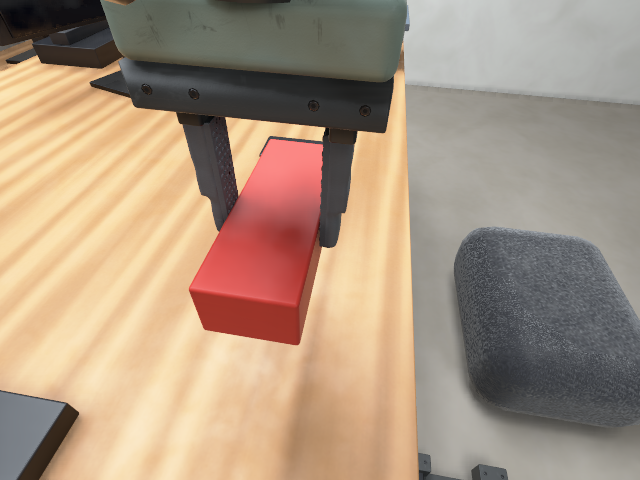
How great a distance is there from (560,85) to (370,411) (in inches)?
127.91

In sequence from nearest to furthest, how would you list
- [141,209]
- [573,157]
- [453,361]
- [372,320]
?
[372,320]
[141,209]
[453,361]
[573,157]

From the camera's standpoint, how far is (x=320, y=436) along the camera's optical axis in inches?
12.70

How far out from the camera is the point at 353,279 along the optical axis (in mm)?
455

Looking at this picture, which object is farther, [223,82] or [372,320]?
[372,320]

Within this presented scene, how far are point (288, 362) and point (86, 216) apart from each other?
0.389 meters

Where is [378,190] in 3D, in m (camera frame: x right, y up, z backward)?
(0.099, 0.084, -0.593)

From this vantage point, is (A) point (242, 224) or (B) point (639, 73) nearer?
(A) point (242, 224)

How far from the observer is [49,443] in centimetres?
29.8

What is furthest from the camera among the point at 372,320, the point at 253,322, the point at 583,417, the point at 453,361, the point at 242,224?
the point at 453,361

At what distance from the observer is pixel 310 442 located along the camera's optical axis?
0.319 m

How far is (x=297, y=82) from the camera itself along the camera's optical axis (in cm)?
13.6

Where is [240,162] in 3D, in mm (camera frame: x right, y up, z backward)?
(-145, 142, -642)

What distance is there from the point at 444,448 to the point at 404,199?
79.3cm

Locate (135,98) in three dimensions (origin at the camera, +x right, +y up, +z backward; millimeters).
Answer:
(-80, 61, -151)

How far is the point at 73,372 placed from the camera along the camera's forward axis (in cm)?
35.8

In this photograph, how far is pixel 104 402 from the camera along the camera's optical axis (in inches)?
13.32

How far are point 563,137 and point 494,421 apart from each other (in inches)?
80.64

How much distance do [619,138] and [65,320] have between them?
3.050m

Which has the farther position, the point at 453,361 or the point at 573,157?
the point at 573,157

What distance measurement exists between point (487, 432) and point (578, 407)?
24.7 cm

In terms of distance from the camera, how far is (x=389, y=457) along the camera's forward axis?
0.312 metres

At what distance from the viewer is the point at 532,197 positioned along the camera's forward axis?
1.822 m
